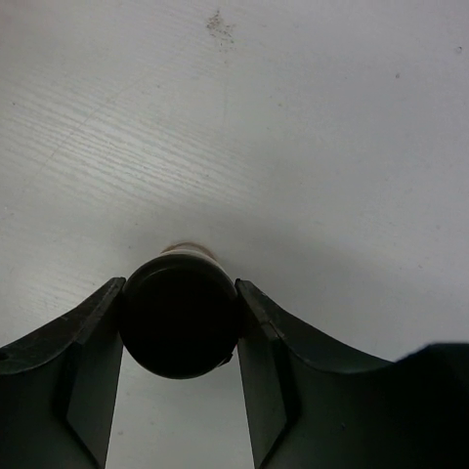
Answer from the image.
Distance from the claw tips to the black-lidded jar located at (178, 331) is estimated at 0.031 meters.
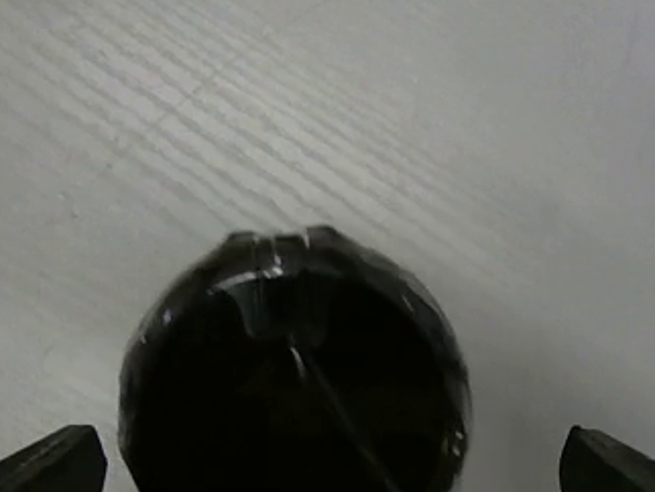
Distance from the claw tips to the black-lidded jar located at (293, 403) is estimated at 0.062 meters.
